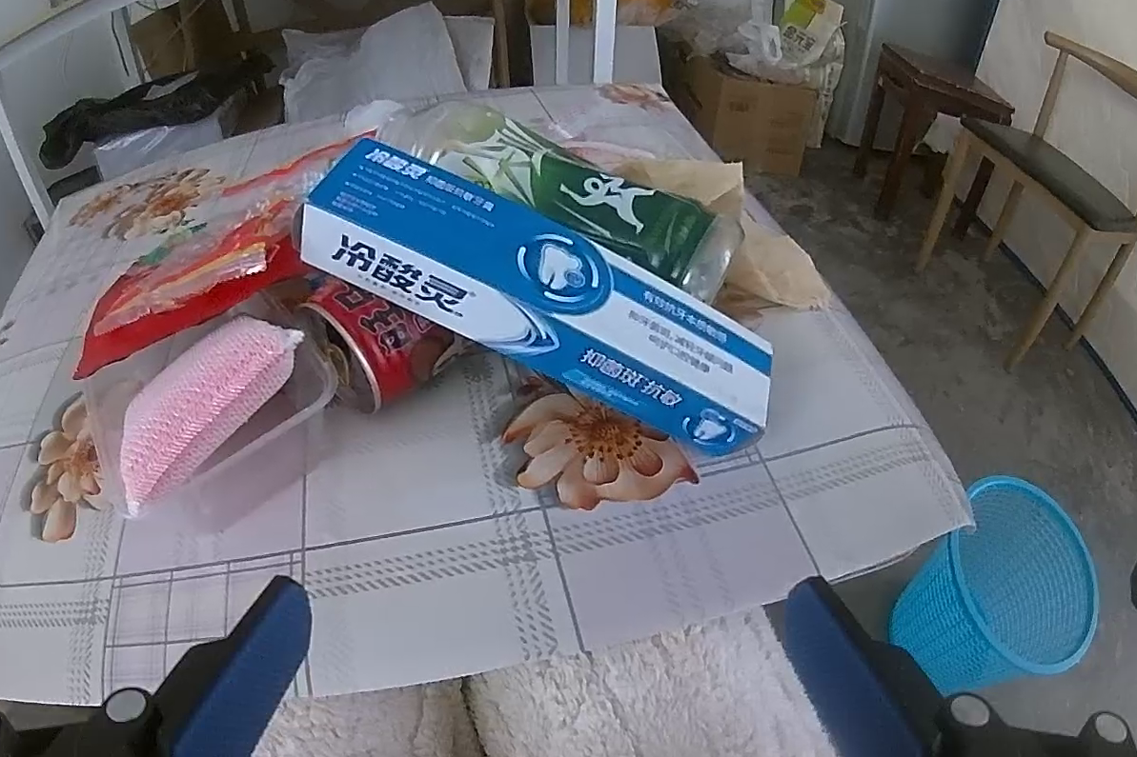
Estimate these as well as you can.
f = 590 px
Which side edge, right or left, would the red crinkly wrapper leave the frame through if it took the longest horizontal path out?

Right

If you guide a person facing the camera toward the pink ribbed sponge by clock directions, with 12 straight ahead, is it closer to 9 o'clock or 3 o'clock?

3 o'clock

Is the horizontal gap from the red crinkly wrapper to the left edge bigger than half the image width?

No

